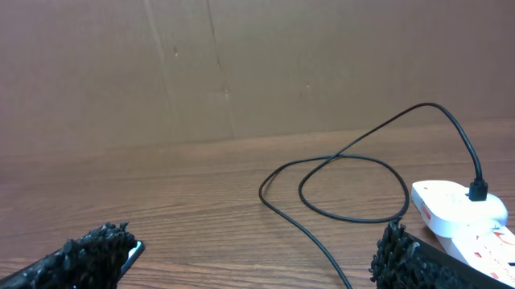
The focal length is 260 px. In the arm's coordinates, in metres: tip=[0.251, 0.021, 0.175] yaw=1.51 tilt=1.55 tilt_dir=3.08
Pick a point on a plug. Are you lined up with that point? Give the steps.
Plug: at (478, 191)
Spot straight below the gripper: below the image
Gap right in the image ≈ 0.211 m
Gap up in the image ≈ 0.145 m
Image right, in the arm's axes = (cos(yaw), sin(yaw)) = (cos(1.51), sin(1.51)) = (0.061, 0.998)
Image up, in the arm's axes = (-sin(yaw), cos(yaw)) = (-0.998, 0.061)
Move = gap right × image right + gap up × image up = 0.211 × (0.061, 0.998) + 0.145 × (-0.998, 0.061) = (-0.132, 0.219) m
New position = tip + move = (0.251, 0.021) + (-0.132, 0.219) = (0.119, 0.240) m
Length of the move = √((-0.132)² + 0.219²) = 0.256 m
Lined up (within 0.02 m)? 0.256 ≥ 0.02, so no
